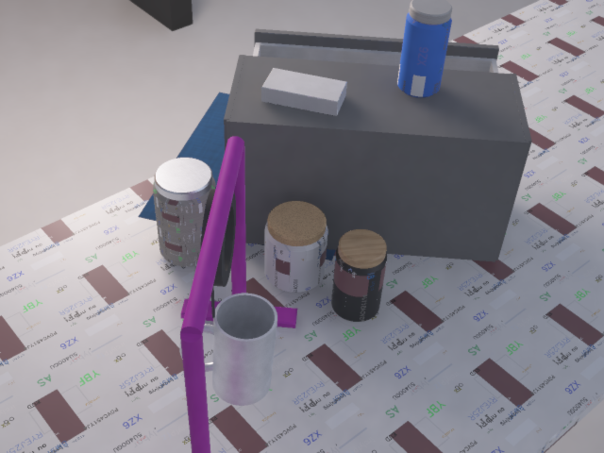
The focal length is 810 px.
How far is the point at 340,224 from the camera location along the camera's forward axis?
3.958ft

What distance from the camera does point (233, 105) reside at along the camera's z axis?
1122 millimetres

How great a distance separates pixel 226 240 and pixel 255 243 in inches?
10.40

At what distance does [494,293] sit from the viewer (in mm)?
1189

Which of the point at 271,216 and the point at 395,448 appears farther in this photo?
the point at 271,216

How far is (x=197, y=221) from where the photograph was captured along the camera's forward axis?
114.2cm

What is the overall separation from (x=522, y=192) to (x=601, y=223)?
0.135 m

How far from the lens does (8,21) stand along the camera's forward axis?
11.030 ft

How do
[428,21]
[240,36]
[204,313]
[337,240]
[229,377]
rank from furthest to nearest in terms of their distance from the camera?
[240,36]
[337,240]
[428,21]
[229,377]
[204,313]

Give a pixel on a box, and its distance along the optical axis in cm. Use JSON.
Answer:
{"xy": [304, 92], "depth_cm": 111.0}

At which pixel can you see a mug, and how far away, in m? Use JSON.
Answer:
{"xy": [243, 357], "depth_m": 0.864}

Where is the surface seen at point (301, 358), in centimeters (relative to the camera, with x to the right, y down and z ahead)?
(-0.1, 17.6, 108.9)

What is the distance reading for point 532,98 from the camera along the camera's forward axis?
157.2 cm

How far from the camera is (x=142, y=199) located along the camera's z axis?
1312 millimetres

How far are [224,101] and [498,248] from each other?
60.0 cm

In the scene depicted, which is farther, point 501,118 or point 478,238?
point 478,238

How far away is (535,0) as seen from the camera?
12.064ft

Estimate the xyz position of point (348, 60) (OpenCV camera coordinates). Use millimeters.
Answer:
(75, -266, 1306)

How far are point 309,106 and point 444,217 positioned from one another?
260 millimetres
